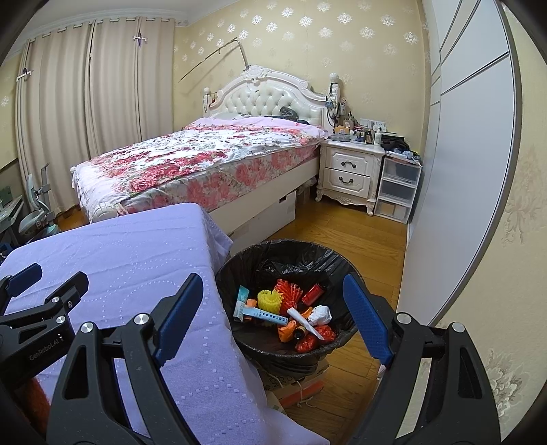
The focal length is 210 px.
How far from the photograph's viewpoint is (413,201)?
1.430 metres

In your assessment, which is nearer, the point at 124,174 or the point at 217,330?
the point at 217,330

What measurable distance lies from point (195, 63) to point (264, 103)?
157.2cm

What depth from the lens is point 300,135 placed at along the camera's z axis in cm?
140.1

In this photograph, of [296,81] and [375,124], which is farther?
[296,81]

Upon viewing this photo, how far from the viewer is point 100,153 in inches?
76.16

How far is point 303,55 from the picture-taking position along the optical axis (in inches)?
66.93

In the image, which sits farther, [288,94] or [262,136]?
[288,94]

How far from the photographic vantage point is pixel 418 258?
784mm

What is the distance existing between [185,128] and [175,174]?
73.50 inches

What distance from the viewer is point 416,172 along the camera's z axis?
4.380 feet

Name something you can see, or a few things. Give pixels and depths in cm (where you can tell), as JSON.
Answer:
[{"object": "wardrobe", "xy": [468, 164]}, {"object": "white nightstand", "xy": [349, 174], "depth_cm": 160.7}, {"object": "black bag", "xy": [328, 260], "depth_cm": 41.8}, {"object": "purple-clothed table", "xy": [130, 260], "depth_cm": 28.9}, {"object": "cardboard box", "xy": [289, 381]}]

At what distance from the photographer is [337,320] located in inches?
14.07

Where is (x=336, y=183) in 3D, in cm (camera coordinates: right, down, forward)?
(52.5, -31.1, 170.5)

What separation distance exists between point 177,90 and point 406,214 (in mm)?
3476

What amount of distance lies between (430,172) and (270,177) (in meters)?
0.960

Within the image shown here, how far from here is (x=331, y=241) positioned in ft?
4.503

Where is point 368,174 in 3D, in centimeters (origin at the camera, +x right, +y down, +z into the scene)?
(74.7, -36.8, 152.2)
